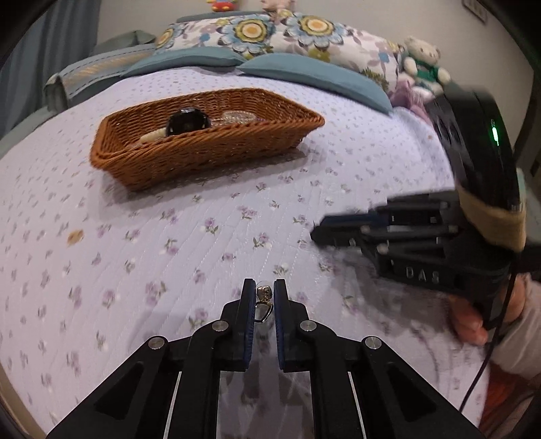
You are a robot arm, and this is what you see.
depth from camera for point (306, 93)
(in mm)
I'd estimate 588 mm.
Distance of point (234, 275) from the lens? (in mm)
It's about 148 mm away.
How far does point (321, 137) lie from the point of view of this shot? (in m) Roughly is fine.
Its depth is about 0.34 m.
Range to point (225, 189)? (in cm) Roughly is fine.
It's 21 cm away.
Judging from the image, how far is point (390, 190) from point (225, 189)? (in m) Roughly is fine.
roughly 0.23 m
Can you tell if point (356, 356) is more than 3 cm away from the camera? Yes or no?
yes
